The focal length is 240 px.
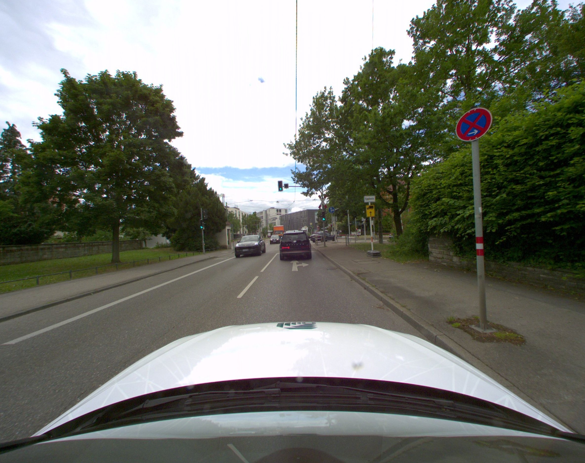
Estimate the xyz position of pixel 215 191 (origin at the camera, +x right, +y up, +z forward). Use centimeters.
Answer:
(-917, 465, 2857)

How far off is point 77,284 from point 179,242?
18.0m

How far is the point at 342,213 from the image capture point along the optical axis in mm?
56773

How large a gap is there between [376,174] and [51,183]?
63.7 feet

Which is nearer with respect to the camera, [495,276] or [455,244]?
[495,276]

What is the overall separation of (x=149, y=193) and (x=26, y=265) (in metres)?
9.29

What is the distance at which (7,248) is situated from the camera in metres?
15.7

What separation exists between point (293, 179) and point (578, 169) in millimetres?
14695

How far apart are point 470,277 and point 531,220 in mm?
2152

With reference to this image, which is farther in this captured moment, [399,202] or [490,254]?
[399,202]

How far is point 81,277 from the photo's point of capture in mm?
11227

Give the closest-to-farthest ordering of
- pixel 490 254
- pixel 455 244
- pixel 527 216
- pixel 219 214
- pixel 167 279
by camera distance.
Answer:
pixel 527 216 → pixel 490 254 → pixel 455 244 → pixel 167 279 → pixel 219 214

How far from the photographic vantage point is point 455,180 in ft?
20.3

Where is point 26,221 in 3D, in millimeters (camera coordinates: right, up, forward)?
(-18815, 688, 17045)

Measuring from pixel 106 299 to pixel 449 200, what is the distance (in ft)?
32.1

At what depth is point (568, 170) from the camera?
3.82m

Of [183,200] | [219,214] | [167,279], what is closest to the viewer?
[167,279]

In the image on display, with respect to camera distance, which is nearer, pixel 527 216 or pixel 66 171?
pixel 527 216

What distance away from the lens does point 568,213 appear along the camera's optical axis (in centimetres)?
416

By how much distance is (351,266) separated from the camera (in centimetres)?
953

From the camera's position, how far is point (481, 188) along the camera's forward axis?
5.45 meters

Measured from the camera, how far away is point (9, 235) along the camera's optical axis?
1637cm

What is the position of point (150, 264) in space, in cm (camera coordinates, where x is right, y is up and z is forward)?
(-892, -206, 1514)
